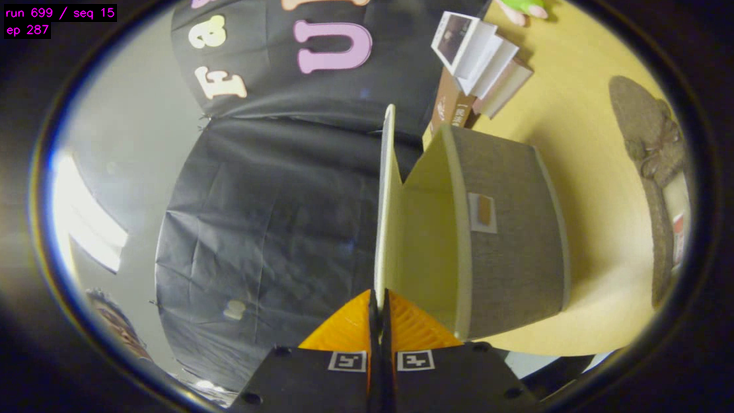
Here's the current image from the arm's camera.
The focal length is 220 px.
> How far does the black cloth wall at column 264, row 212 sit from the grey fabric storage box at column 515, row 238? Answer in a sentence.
The grey fabric storage box at column 515, row 238 and the black cloth wall at column 264, row 212 sit about 93.2 centimeters from each other.
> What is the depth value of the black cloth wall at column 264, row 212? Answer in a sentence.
The black cloth wall at column 264, row 212 is at a depth of 88.6 centimeters.
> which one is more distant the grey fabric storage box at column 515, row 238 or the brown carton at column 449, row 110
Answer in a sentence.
Of the grey fabric storage box at column 515, row 238 and the brown carton at column 449, row 110, the one with the larger depth is the brown carton.
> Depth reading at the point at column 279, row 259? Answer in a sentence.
The distance from the camera to the point at column 279, row 259 is 80.5 centimeters.
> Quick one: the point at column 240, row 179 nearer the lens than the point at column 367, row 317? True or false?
False
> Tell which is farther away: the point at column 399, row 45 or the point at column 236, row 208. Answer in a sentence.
Of the point at column 399, row 45 and the point at column 236, row 208, the camera is farther from the point at column 236, row 208.
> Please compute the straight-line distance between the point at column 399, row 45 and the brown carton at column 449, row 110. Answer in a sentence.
The straight-line distance between the point at column 399, row 45 and the brown carton at column 449, row 110 is 47.7 centimeters.
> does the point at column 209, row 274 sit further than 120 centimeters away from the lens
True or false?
False
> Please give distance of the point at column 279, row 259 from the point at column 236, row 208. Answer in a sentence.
The actual distance between the point at column 279, row 259 and the point at column 236, row 208 is close to 35.4 centimeters.
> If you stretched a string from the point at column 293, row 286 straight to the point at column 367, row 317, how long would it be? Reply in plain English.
Straight-line distance, the point at column 293, row 286 to the point at column 367, row 317: 77.7 centimeters.
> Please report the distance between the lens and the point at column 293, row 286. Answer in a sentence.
Looking through the camera, the point at column 293, row 286 is about 76.2 centimeters away.
